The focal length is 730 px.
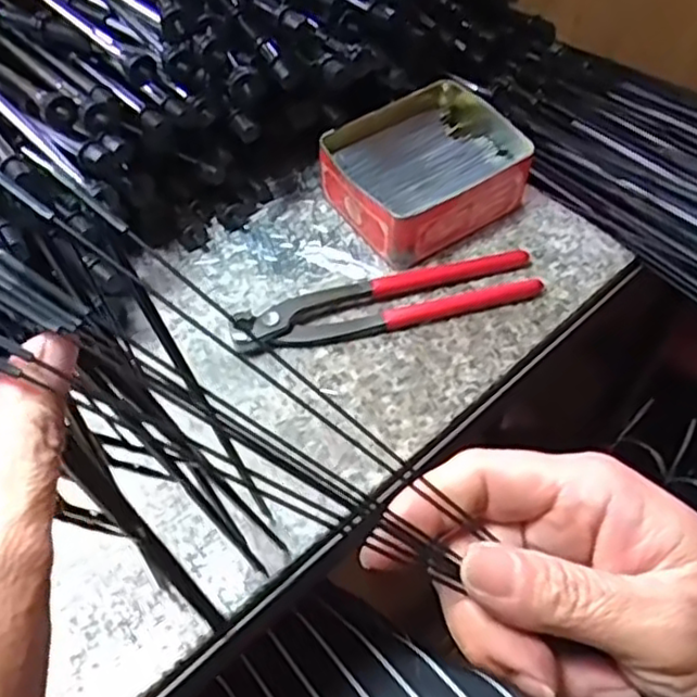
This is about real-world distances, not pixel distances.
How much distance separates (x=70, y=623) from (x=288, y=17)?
13.97 inches

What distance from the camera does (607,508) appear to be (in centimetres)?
20.2

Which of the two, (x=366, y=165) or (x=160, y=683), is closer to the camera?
(x=160, y=683)

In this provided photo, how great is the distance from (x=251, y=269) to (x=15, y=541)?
352 mm

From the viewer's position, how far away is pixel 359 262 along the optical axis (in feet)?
1.61

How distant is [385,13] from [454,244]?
152 millimetres

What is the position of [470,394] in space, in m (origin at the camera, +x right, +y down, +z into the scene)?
(0.073, 0.027, 0.433)

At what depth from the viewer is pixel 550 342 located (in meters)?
0.46

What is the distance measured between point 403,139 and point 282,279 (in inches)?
5.44

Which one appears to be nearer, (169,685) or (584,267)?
(169,685)

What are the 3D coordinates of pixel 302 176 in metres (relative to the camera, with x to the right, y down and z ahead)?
(-0.034, -0.127, 0.540)

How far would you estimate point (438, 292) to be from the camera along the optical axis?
1.556 ft

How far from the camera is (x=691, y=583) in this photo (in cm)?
19.0

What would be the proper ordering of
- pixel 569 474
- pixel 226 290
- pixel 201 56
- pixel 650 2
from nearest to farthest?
pixel 569 474 → pixel 201 56 → pixel 226 290 → pixel 650 2

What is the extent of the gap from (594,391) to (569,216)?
0.61m

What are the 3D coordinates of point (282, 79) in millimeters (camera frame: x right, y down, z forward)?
(-40, -165, 448)

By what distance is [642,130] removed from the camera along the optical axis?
547mm

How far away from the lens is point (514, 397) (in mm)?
1103

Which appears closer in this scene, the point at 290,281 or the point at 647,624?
the point at 647,624

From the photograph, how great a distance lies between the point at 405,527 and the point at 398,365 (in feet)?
0.82

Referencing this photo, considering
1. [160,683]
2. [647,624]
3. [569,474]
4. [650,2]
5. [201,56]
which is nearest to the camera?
[647,624]

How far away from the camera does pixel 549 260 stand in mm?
491

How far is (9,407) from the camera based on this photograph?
165mm
